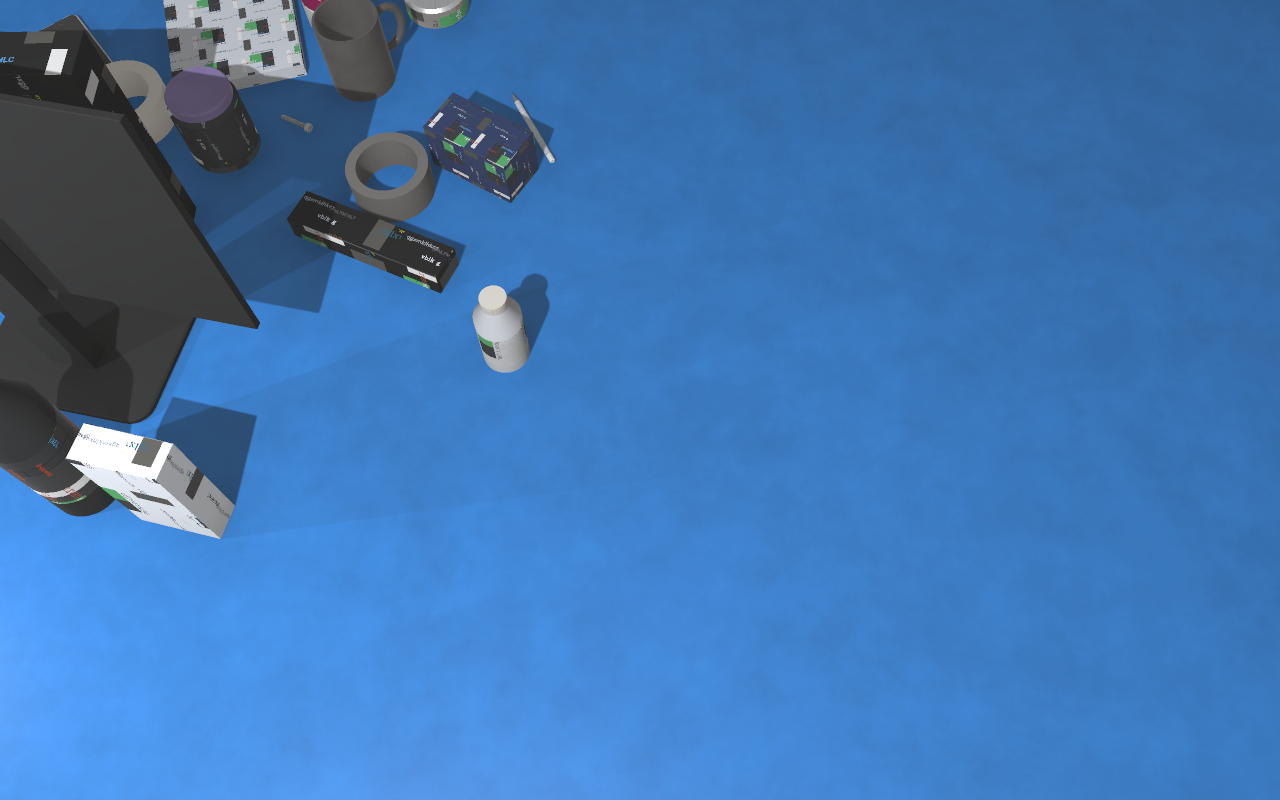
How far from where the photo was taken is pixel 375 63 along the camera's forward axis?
4.569 feet

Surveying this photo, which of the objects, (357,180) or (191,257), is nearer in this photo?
(191,257)

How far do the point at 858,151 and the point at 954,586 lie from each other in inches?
22.48

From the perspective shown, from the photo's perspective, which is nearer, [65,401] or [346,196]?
[65,401]

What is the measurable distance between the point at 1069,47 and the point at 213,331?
45.65 inches

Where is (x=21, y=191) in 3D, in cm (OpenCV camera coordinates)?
(-54.9, -18.5, 97.0)

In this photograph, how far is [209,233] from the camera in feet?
4.428

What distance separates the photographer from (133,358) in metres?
1.263

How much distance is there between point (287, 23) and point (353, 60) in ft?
0.574

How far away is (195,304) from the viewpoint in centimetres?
110.4

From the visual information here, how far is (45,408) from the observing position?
3.464 ft

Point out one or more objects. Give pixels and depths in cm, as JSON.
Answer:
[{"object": "mug", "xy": [362, 56], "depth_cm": 137.0}]

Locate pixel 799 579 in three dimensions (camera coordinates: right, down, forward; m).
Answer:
(0.168, 0.189, 1.148)

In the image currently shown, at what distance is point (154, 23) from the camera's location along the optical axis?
150.3cm

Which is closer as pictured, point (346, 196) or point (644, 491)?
point (644, 491)

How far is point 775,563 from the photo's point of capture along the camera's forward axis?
1.156m

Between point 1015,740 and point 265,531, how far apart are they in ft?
2.637

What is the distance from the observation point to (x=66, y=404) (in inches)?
48.74
